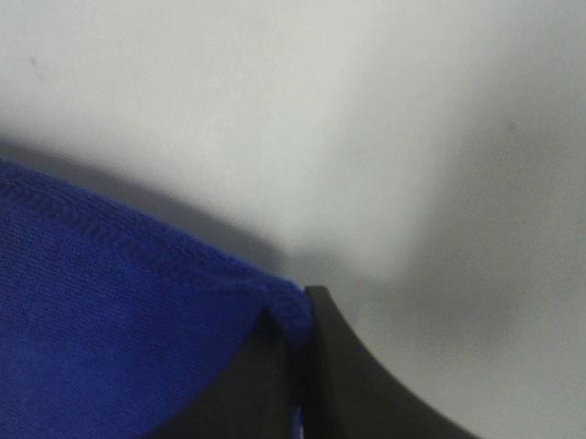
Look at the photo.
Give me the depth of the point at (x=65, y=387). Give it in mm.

That's 144mm.

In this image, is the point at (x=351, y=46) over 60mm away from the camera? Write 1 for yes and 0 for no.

1

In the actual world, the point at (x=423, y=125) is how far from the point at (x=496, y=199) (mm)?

~31mm

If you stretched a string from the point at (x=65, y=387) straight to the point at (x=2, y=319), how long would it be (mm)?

Close to 28mm.

